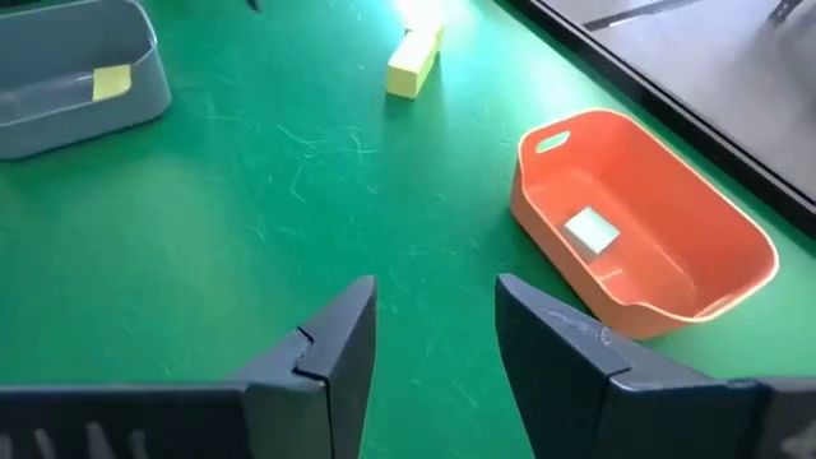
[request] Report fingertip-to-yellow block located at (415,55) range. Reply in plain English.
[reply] Estimated at 32.0 centimeters.
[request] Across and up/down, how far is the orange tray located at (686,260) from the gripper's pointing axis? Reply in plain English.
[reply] Go 18.7 centimeters right and 6.9 centimeters down.
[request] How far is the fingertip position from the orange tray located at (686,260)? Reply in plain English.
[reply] About 26.2 centimeters from the orange tray.
